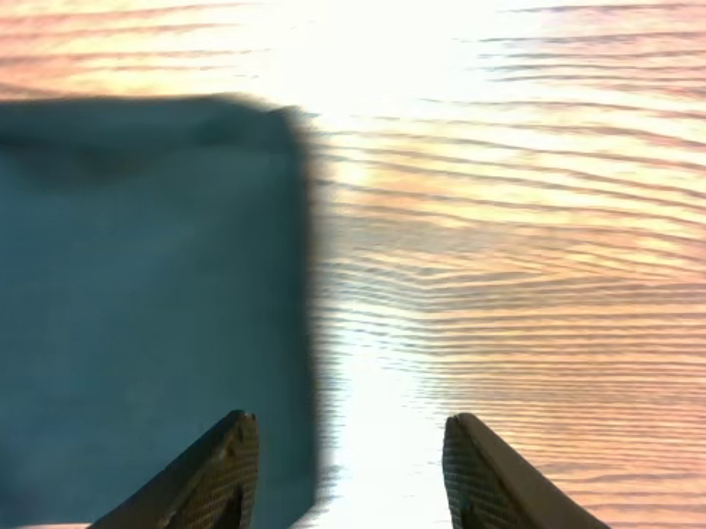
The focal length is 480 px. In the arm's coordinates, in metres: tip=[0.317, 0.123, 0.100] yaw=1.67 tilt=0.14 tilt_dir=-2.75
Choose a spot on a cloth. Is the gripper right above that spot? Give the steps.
Cloth: pixel (96, 218)
Where the gripper would land: (361, 271)
Offset right in the picture ≈ -0.112 m
Offset up in the picture ≈ 0.020 m
Picture right, in the arm's axes = (cos(yaw), sin(yaw)) = (cos(1.67), sin(1.67)) = (-0.099, 0.995)
Picture up, in the arm's axes = (-sin(yaw), cos(yaw)) = (-0.995, -0.099)
Move = offset right × picture right + offset up × picture up = -0.112 × (-0.099, 0.995) + 0.020 × (-0.995, -0.099) = (-0.009, -0.113) m
Target = tip + move = (0.317, 0.123) + (-0.009, -0.113) = (0.308, 0.010) m
Length of the move = √((-0.009)² + (-0.113)²) = 0.113 m
Lined up (within 0.02 m)? 0.113 ≥ 0.02, so no
